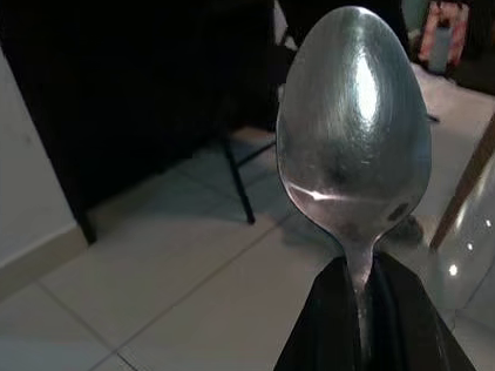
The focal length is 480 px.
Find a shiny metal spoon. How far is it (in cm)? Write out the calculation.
Pixel: (353, 133)
Edge pixels: (282, 180), (427, 180)
Size in pixels = 427 - 282 = 145 px
Real size ≈ 3.6 cm
Distance = focal length · real size / size in pixels = 480 · 3.6 / 145 = 11.9 cm
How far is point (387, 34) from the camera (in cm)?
12.5
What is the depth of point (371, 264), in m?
0.104
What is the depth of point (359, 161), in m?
0.112
